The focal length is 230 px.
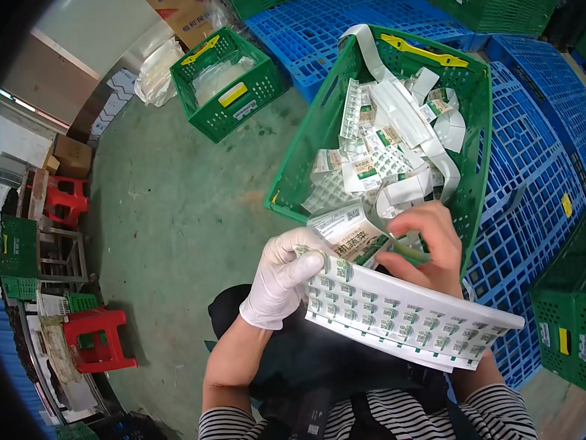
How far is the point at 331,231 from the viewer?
198 millimetres

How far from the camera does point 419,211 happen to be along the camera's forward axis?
0.180 m

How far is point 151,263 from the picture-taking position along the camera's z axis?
36.58 inches

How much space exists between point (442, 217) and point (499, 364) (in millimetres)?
673

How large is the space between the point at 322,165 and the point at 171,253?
0.772 meters

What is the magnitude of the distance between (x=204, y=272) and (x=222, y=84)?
0.890 m

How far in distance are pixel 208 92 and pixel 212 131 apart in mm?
327

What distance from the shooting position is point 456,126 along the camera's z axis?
0.482 metres

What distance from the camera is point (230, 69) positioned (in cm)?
95.2

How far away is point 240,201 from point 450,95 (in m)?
0.819

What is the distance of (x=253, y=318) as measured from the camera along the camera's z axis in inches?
9.20

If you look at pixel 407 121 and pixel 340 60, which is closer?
pixel 340 60

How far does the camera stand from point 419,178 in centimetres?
46.6

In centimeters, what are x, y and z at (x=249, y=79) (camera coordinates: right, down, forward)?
(-17.6, -52.2, 71.1)

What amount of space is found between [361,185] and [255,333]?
45.1cm

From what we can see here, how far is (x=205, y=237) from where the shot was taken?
857 mm

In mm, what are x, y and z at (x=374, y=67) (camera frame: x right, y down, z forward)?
(244, -487, 560)

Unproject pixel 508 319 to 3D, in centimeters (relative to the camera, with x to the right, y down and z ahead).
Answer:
(15.0, 7.2, 9.1)

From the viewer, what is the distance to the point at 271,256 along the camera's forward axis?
219 millimetres
